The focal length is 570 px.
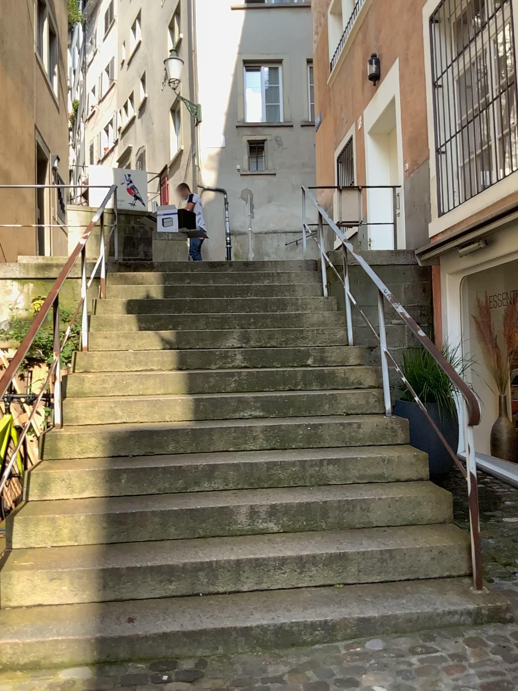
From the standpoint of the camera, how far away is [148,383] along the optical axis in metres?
4.25

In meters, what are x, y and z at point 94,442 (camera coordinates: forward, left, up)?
(3.59, 1.04, -0.62)

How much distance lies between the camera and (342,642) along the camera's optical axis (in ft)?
8.01

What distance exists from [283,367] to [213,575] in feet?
6.83

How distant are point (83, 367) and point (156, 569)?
208 cm

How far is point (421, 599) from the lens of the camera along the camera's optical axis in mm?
2633

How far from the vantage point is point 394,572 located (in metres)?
2.82

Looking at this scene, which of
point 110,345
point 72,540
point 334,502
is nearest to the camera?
point 72,540

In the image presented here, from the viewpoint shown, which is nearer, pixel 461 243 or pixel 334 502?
pixel 334 502

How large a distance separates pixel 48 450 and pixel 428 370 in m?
2.99

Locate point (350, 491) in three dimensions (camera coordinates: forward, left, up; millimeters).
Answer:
(3318, -525, -856)

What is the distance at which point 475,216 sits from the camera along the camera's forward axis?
4.58 m

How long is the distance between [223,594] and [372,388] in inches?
86.6

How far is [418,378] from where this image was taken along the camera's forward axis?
4727mm

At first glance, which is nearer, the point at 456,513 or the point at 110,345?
the point at 456,513

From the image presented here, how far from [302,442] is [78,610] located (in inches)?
64.9

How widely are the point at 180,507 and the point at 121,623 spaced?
0.75 metres

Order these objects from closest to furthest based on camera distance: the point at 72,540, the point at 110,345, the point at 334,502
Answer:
the point at 72,540
the point at 334,502
the point at 110,345

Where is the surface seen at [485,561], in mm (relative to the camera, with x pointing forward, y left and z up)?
(2957, -1165, -1125)

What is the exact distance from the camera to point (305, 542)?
9.65 feet

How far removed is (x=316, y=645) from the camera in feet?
8.00

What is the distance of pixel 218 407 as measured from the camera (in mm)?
3986
